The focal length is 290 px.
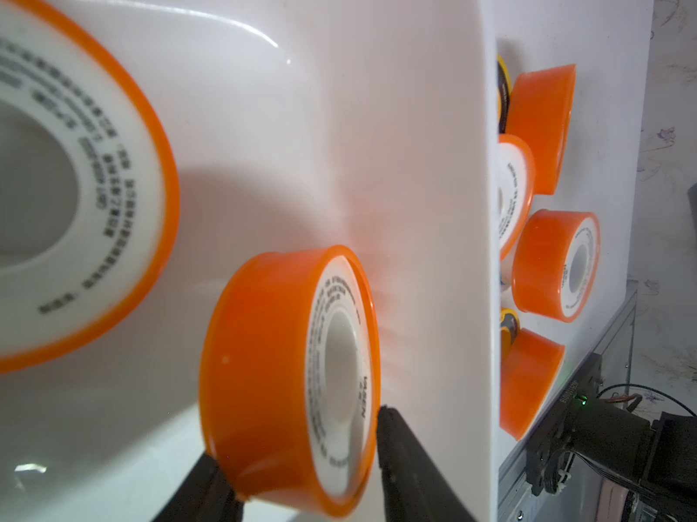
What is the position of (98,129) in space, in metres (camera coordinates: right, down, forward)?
(-0.052, -0.026, 0.056)

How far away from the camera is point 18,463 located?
0.240ft

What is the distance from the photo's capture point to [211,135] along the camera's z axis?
3.56 inches

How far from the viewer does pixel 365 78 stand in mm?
89

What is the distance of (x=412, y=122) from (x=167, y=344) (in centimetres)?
10.1

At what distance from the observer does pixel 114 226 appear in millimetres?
60

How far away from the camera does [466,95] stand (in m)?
0.07

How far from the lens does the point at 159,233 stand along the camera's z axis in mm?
67

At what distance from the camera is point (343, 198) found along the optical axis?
0.377 feet

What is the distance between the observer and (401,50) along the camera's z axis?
0.08 m

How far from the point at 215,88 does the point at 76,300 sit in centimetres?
7.0

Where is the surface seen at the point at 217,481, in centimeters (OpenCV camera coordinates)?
(-3.0, 4.7, 6.5)

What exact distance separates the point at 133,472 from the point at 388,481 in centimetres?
8.3

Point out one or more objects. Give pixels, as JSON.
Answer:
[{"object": "orange sealing tape spool", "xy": [272, 362]}]

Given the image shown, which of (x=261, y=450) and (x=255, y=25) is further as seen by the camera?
(x=255, y=25)

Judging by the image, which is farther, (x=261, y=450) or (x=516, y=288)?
(x=516, y=288)

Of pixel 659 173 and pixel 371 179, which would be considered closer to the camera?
pixel 371 179

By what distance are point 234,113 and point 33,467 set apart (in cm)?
11.4
